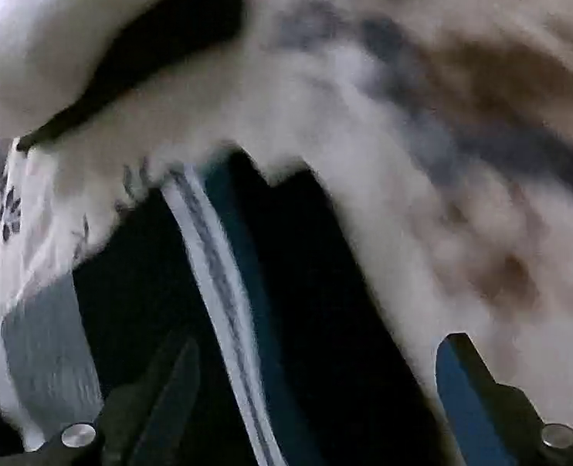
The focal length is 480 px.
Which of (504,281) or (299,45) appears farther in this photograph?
(299,45)

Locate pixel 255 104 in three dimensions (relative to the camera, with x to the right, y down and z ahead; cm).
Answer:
(-1.5, -6.2, 22.7)

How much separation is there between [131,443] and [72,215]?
0.283 metres

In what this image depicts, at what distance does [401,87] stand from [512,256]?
0.080 metres

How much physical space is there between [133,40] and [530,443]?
0.285 metres

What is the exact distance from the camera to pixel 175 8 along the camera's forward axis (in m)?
0.250

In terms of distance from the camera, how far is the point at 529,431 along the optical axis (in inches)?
2.85

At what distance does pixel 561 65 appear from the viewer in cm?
13.8

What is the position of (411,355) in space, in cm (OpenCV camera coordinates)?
(4.6, 4.5, 16.6)

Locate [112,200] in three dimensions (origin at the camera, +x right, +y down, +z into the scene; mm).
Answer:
(-112, -20, 291)

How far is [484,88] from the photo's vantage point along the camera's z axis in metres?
0.157

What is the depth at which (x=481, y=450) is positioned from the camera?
0.258 ft

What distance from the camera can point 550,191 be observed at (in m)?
0.140

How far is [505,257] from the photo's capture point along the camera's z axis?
14.8cm

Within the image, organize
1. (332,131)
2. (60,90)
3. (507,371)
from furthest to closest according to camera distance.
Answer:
(60,90), (332,131), (507,371)

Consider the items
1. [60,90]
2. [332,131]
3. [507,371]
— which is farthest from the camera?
[60,90]

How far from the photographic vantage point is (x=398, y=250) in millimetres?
174

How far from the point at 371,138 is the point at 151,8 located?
16.1 cm

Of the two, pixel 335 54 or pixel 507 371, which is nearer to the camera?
pixel 507 371

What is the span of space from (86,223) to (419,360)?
0.241 metres

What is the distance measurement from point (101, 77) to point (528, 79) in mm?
262

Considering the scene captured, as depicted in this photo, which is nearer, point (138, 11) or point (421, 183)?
point (421, 183)

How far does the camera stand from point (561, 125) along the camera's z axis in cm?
13.8
